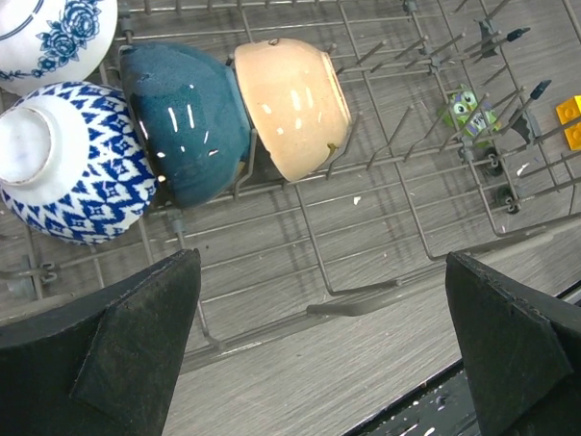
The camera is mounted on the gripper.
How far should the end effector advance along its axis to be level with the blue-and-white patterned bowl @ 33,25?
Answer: 0.182 m
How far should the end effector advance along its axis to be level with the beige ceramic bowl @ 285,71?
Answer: 0.186 m
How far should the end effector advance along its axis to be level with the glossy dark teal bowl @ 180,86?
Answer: 0.146 m
